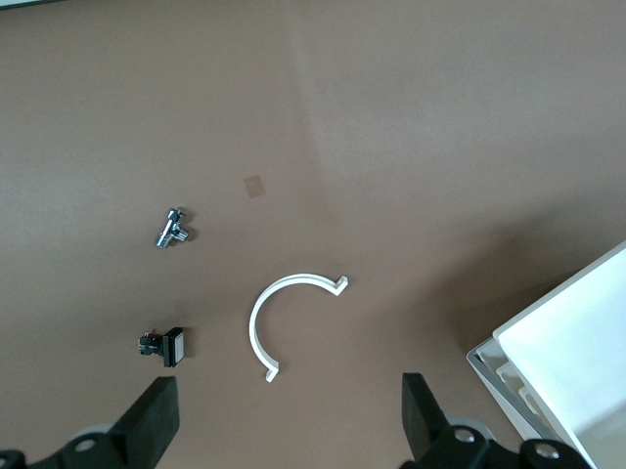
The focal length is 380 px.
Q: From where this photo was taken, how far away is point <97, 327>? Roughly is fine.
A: 56 cm.
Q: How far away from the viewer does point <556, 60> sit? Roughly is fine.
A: 55 cm.
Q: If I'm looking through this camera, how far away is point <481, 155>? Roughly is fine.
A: 56 cm.
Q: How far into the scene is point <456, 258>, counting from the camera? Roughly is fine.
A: 59 cm.
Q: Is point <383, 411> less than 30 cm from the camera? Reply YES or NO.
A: NO.
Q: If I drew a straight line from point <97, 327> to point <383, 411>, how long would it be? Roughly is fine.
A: 47 cm.
